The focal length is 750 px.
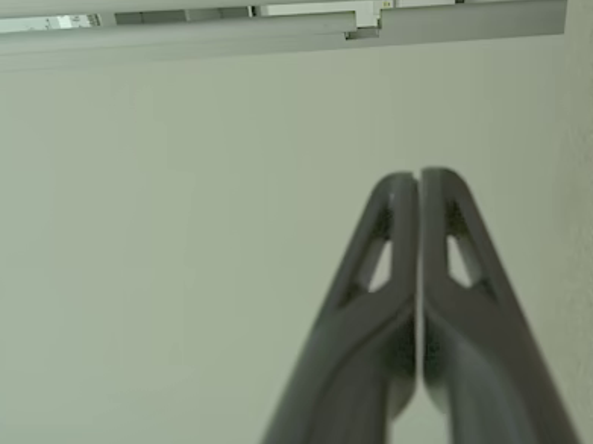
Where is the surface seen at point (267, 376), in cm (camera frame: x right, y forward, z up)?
(-3.6, 105.9, -20.6)

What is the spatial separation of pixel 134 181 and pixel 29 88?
0.491 ft

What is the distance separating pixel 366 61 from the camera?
0.780 meters

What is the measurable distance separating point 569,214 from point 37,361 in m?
0.796

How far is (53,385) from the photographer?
1.067 metres

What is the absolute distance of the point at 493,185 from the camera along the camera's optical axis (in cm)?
86.8

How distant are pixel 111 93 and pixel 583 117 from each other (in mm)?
548

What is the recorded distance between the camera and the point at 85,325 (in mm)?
1002

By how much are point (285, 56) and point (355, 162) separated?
153mm

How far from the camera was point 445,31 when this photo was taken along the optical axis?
75.7 centimetres

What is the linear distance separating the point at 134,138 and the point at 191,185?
0.085m

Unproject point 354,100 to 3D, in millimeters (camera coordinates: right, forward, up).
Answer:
(63, 810, 133)

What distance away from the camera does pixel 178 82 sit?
2.623ft

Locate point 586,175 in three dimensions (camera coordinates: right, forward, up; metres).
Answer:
(0.160, 0.401, 0.025)

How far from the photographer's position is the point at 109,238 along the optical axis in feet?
3.022

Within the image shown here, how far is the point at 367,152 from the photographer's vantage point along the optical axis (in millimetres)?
849

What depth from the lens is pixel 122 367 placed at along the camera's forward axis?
3.452 feet
